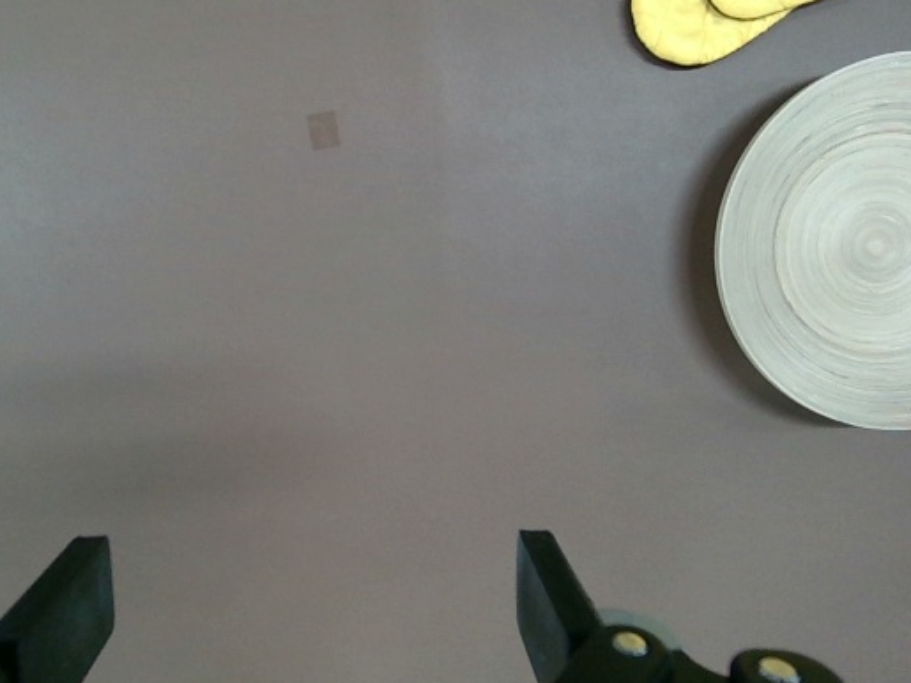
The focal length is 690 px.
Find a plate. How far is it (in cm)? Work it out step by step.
Pixel: (821, 207)
Opposite edges: (818, 82), (818, 411)
Size in the image = 411 - 82 = 329 px
Actual size ≈ 26.1 cm
Distance from the camera = focal length × actual size / size in the image = 690 × 26.1 / 329 = 54.7 cm
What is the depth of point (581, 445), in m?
0.59
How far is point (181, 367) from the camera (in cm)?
58.3
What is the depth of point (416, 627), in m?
0.60
